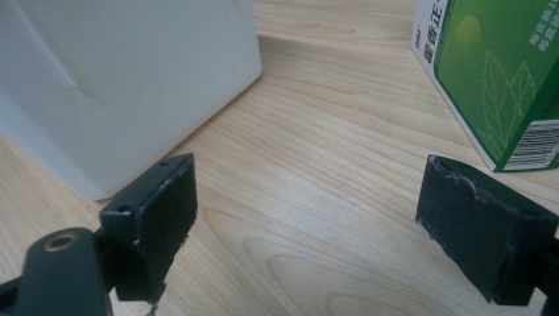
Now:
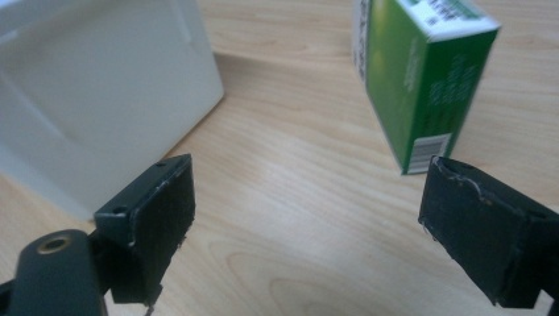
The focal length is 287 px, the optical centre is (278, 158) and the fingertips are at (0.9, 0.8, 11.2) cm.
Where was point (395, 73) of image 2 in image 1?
[501, 40]
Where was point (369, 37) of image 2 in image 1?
[452, 4]
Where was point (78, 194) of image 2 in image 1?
[90, 167]
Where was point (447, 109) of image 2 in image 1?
out of view
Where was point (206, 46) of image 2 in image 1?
[249, 11]
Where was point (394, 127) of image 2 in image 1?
[487, 110]
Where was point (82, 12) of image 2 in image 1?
out of view
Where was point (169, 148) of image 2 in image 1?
[196, 126]
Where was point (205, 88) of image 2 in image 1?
[243, 61]
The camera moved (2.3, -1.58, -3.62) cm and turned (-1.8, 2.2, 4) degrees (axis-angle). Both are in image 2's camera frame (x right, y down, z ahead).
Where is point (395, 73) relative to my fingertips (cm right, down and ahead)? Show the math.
Match in image 1: (501, 40)
Lens distortion: small
Without the rotation = (501, 40) rotated by (1.8, -2.2, -4) degrees = (478, 18)
Disparity in x = 478 - 395 = 83 px
Pixels from centre = 478 - 278 = 200 px
Depth = (focal length * move right - pixels from centre * move ahead) / disparity = (287 * 2.3 - 200 * (-3.62)) / 83 = (660.1 - (-724)) / 83 = 1384.1 / 83 = 16.7 cm
Right of the camera = (x - centre x) * depth / focal length = (395 - 278) * 16.7 / 287 = 6.8 cm
Down from the camera = (y - centre y) * depth / focal length = (73 - 158) * 16.7 / 287 = -4.9 cm
Offset = (right, down, depth) - fingertips = (6.8, -4.9, 16.7) - (0.9, 0.8, 11.2) = (5.9, -5.7, 5.5) cm
Would the fingertips close on that exact spot? no
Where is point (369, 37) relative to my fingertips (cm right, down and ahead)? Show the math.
Match in image 1: (452, 4)
Lens distortion: small
Without the rotation = (452, 4) rotated by (1.8, -2.2, -4) degrees = (429, -16)
Disparity in x = 429 - 369 = 60 px
Pixels from centre = 429 - 278 = 151 px
Depth = (focal length * move right - pixels from centre * move ahead) / disparity = (287 * 2.3 - 151 * (-3.62)) / 60 = (660.1 - (-546.62)) / 60 = 1206.72 / 60 = 20.1 cm
Right of the camera = (x - centre x) * depth / focal length = (369 - 278) * 20.1 / 287 = 6.4 cm
Down from the camera = (y - centre y) * depth / focal length = (37 - 158) * 20.1 / 287 = -8.5 cm
Offset = (right, down, depth) - fingertips = (6.4, -8.5, 20.1) - (0.9, 0.8, 11.2) = (5.5, -9.3, 8.9) cm
Would the fingertips close on that exact spot? no
